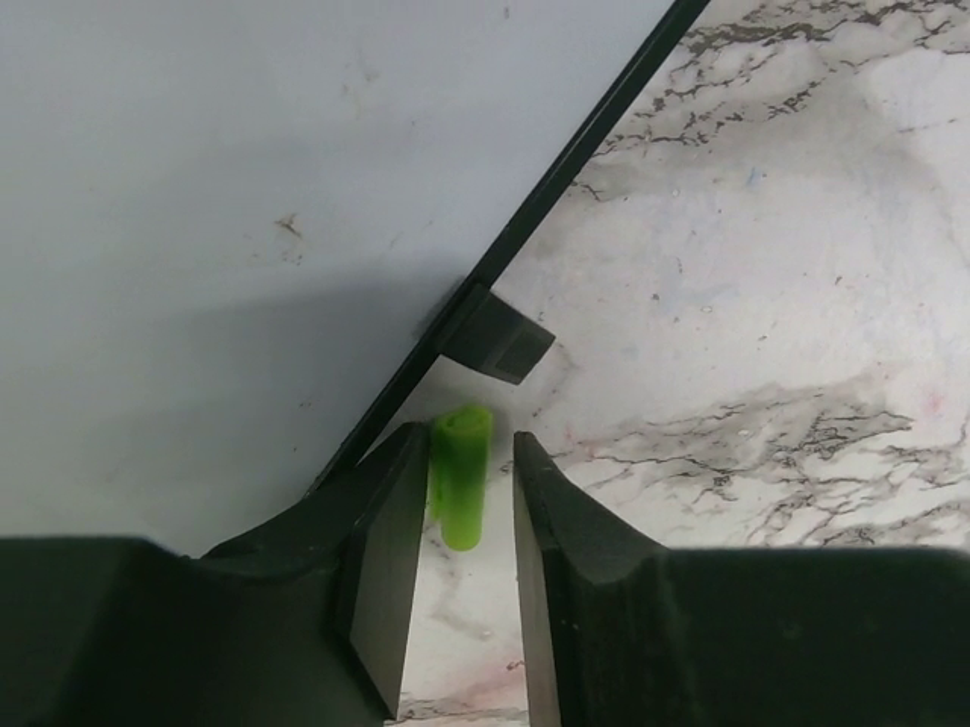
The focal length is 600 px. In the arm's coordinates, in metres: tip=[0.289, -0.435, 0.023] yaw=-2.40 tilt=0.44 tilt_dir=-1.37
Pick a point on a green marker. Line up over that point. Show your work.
Green marker: at (459, 432)
Where the gripper would land: (463, 445)
Error right in the picture: about 0.000 m
Error up in the picture: about 0.004 m
Picture right, in the arm's axes = (cos(yaw), sin(yaw)) = (cos(-2.40), sin(-2.40)) = (-0.737, -0.675)
Picture up, in the arm's axes = (-sin(yaw), cos(yaw)) = (0.675, -0.737)
Move = error right * picture right + error up * picture up = 0.000 * (-0.737, -0.675) + 0.004 * (0.675, -0.737) = (0.003, -0.003) m
Target = tip + move = (0.289, -0.435) + (0.003, -0.003) = (0.292, -0.438) m
Distance to move = sqrt(0.003^2 + (-0.003)^2) = 0.004 m
Lined up before moving (within 0.02 m)? 0.004 < 0.02, so yes
